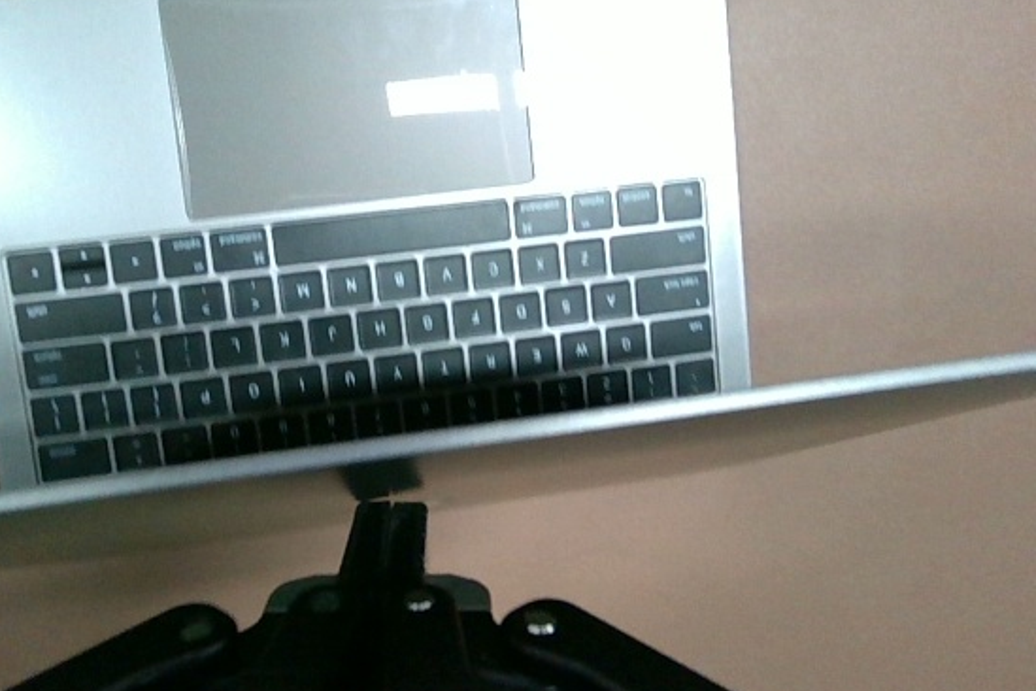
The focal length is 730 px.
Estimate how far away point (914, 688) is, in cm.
33.1
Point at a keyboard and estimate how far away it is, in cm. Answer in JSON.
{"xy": [219, 342], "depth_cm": 28.2}
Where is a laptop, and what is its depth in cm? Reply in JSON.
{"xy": [342, 214], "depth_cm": 28.4}
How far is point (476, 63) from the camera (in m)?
0.29
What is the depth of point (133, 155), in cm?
27.4
